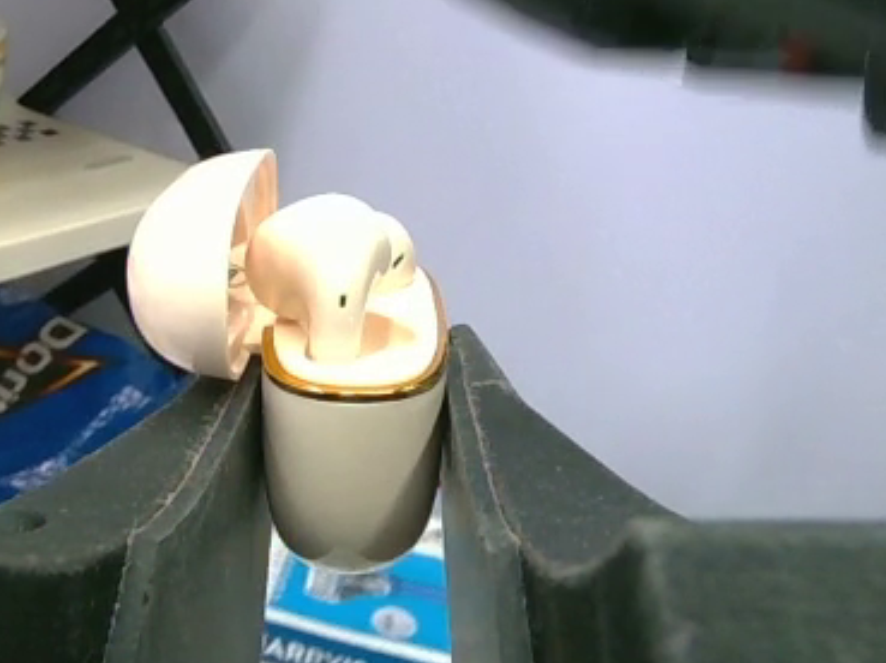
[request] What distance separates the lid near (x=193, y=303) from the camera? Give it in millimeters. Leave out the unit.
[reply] 105
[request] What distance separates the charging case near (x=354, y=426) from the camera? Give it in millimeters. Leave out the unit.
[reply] 106
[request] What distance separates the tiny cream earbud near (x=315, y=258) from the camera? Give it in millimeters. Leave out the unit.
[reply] 111
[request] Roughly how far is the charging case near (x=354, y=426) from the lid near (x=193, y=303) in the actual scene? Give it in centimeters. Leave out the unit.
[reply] 2.3
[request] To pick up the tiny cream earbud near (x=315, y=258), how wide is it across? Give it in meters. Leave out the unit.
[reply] 0.016
